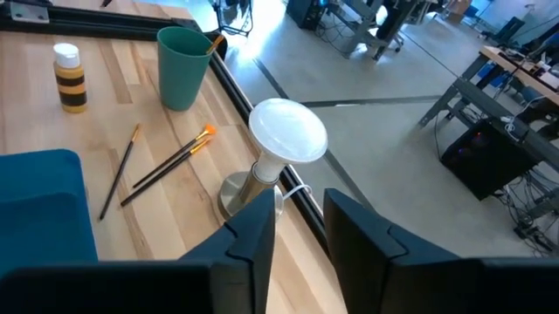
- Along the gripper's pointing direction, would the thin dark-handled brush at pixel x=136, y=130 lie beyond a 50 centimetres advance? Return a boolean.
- false
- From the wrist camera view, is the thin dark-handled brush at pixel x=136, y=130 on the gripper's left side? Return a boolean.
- true
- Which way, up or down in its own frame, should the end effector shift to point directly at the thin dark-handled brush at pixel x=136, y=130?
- down
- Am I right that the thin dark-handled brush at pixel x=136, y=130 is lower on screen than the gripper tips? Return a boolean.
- false
